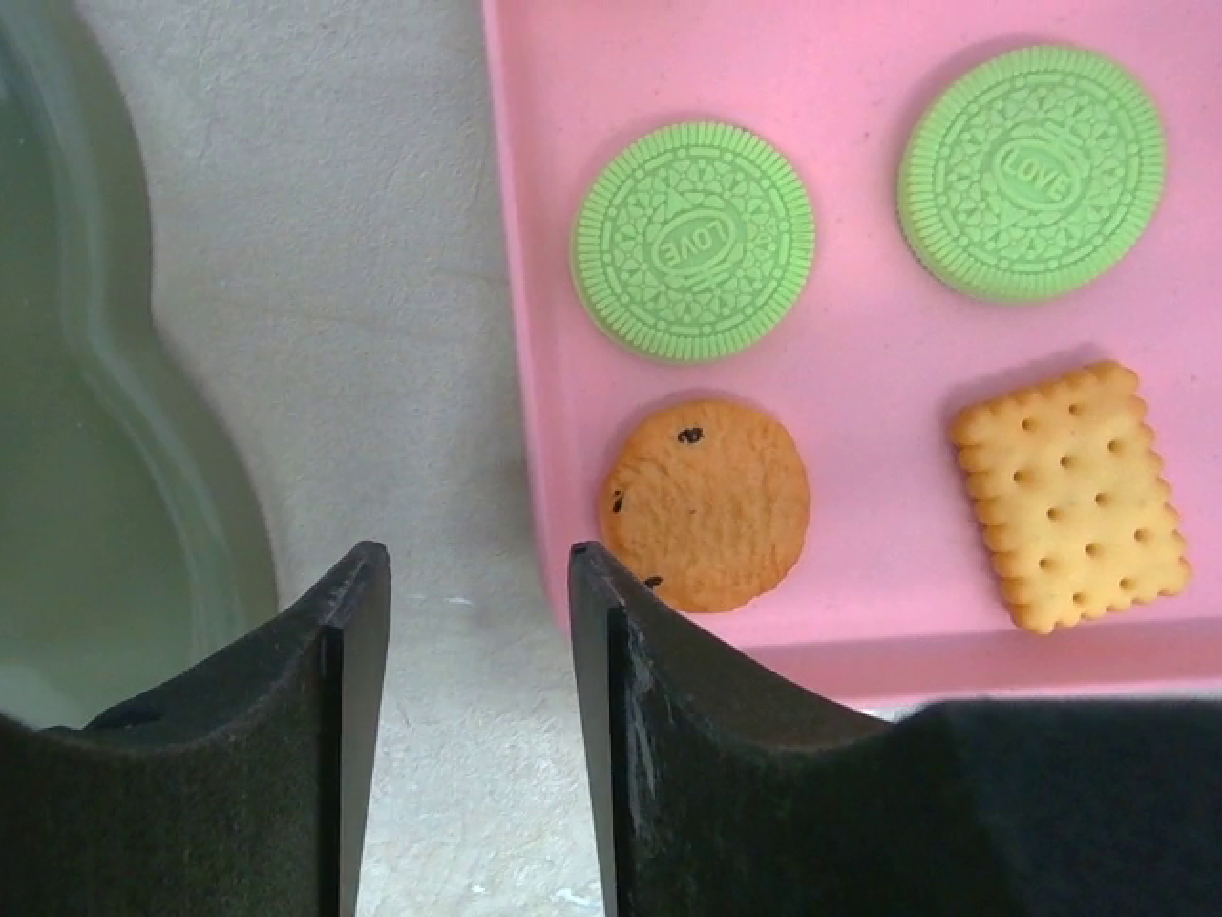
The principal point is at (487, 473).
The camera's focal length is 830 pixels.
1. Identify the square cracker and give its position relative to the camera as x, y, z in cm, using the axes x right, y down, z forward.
(10.6, -0.6, 15.3)
